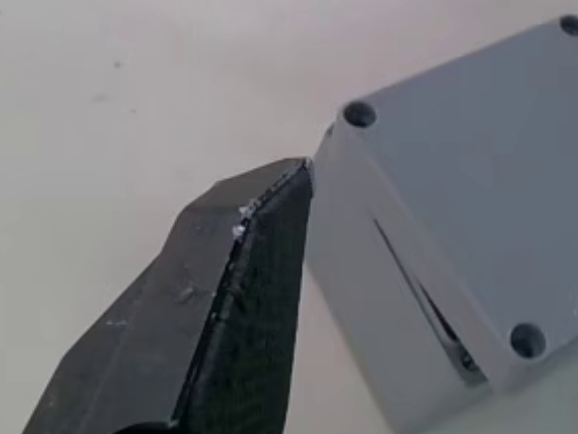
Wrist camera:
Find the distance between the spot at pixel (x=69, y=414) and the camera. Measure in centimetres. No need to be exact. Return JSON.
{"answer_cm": 6}
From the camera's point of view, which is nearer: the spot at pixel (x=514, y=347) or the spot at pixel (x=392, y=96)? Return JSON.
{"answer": "spot at pixel (x=514, y=347)"}
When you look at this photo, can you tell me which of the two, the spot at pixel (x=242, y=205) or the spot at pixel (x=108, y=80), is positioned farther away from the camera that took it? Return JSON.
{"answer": "spot at pixel (x=108, y=80)"}
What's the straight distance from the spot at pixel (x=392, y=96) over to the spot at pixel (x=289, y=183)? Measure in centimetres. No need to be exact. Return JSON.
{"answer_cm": 9}
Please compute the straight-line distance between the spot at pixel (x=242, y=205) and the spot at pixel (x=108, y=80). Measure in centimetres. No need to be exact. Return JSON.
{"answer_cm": 17}
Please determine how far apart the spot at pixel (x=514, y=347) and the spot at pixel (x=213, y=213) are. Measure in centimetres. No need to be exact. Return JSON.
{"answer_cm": 9}
